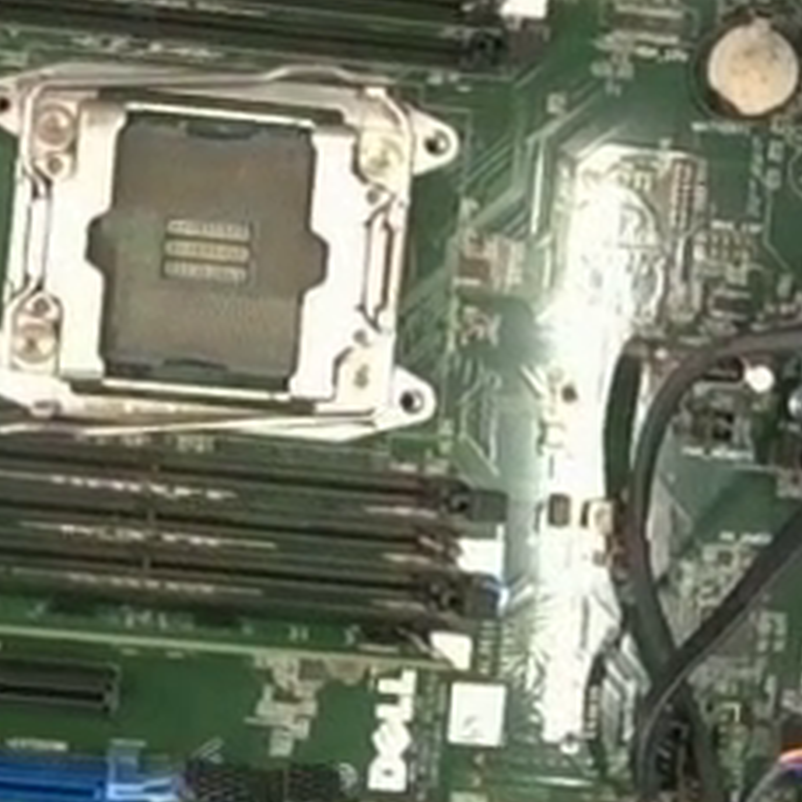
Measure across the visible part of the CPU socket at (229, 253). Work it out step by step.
True span ≈ 8.3 cm
Edge pixels: (13, 233), (400, 269)
Apparent span = √((400 - 13)² + (269 - 233)²) = 389 px
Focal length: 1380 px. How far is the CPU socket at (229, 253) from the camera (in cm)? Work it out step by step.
Depth = focal length · true span / apparent span = 1380 · 8.3 / 389 = 29.4 cm
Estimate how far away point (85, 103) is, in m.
0.291
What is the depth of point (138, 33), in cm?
29.6
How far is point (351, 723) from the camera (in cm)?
29.9
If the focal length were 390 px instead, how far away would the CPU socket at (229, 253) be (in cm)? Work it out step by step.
Depth = focal length · true span / apparent span = 390 · 8.3 / 389 = 8.3 cm
